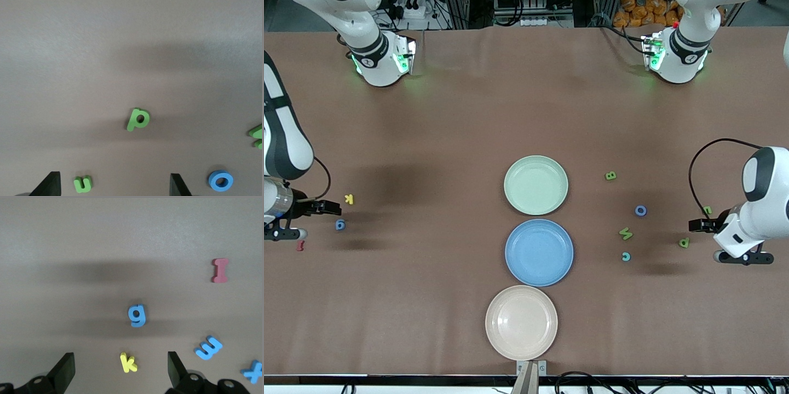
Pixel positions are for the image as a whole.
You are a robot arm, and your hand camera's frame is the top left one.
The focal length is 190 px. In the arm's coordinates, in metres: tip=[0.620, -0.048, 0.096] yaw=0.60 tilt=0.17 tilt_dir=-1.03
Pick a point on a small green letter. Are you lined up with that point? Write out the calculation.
Small green letter: pixel (82, 184)
Going straight down, the gripper lands at: (120, 138)
Error right in the image ≈ -0.060 m
Error up in the image ≈ -0.075 m
Image right, in the arm's axes = (cos(yaw), sin(yaw)) = (cos(0.60), sin(0.60)) = (0.825, 0.565)
Image up, in the arm's axes = (-sin(yaw), cos(yaw)) = (-0.565, 0.825)
Move = error right × image right + error up × image up = -0.060 × (0.825, 0.565) + (-0.075) × (-0.565, 0.825) = (-0.007, -0.096) m
New position = tip + move = (0.620, -0.048) + (-0.007, -0.096) = (0.613, -0.144) m
Length of the move = √((-0.007)² + (-0.096)²) = 0.096 m
Lined up (within 0.02 m)? 0.096 ≥ 0.02, so no
